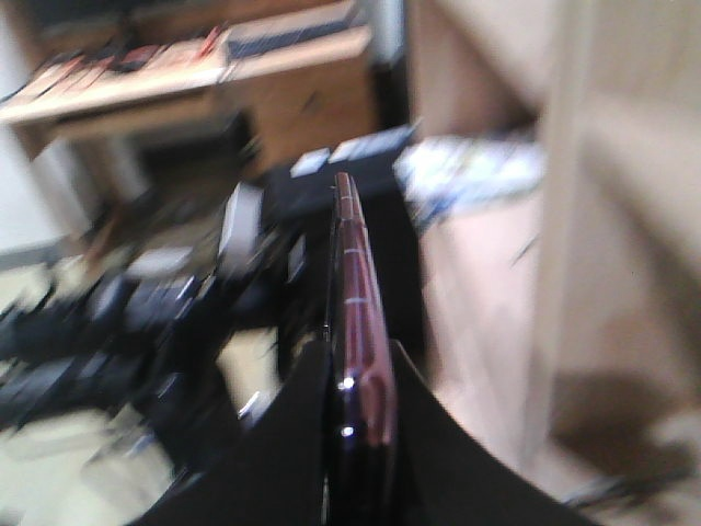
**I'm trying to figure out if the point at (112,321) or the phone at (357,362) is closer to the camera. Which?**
The phone at (357,362) sits closer.

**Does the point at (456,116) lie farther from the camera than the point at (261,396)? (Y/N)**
Y

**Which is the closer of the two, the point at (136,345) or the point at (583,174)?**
It's the point at (583,174).

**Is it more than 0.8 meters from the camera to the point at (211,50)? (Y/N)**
Y

